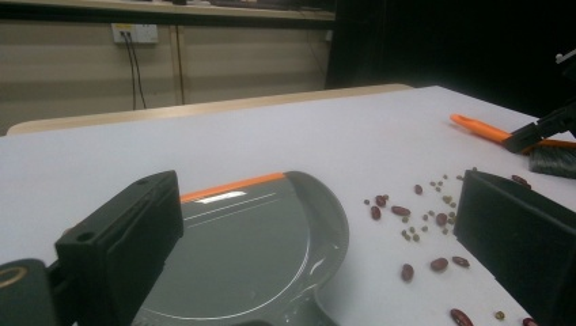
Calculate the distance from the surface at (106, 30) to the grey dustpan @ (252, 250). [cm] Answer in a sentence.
The 3D distance between the surface at (106, 30) and the grey dustpan @ (252, 250) comes to 130.0 cm.

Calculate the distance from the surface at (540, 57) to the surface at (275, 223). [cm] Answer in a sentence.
The 3D distance between the surface at (540, 57) and the surface at (275, 223) comes to 88.3 cm.

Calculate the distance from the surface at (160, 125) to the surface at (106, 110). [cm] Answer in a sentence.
The 3D distance between the surface at (160, 125) and the surface at (106, 110) comes to 110.3 cm.

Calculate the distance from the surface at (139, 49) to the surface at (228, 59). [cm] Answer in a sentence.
The 3D distance between the surface at (139, 49) and the surface at (228, 59) comes to 42.5 cm.

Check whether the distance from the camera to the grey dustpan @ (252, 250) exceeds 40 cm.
Nope

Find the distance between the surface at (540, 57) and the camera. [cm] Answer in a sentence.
The distance from the camera to the surface at (540, 57) comes out to 74.3 cm.

